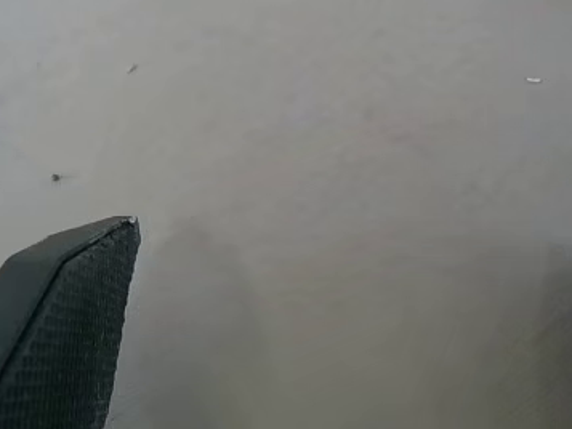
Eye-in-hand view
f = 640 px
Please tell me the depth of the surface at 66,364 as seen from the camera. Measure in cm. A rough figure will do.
It's about 7 cm away.

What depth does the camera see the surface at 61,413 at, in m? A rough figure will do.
The camera is 0.07 m from the surface at 61,413.

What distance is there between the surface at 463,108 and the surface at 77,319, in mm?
Roughly 90 mm in a straight line.

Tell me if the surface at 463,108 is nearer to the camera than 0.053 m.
No

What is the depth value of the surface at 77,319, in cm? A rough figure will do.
The camera is 8 cm from the surface at 77,319.

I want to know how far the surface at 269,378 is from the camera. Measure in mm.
Roughly 97 mm from the viewpoint.

